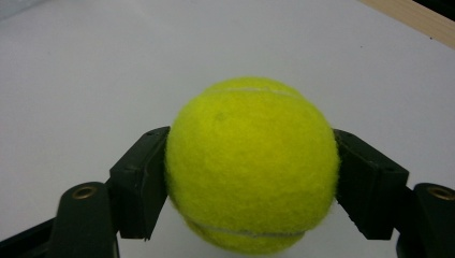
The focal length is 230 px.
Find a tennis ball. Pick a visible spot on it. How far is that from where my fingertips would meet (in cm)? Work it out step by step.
Where the fingertips would meet: at (245, 142), depth ≈ 11.2 cm
Tennis ball: at (251, 154), depth ≈ 6.9 cm
Ahead = object depth - fingertip depth = 6.9 - 11.2 = -4.3 cm
Right of the fingertips ≈ -0.2 cm
Down from the fingertips ≈ 0.1 cm
Straight-line distance = √(ahead² + right² + down²) = √((-4.3)² + (-0.2)² + 0.1²) = 4.3 cm
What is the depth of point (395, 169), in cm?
6.8
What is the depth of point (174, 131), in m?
0.082
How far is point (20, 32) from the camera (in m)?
0.238
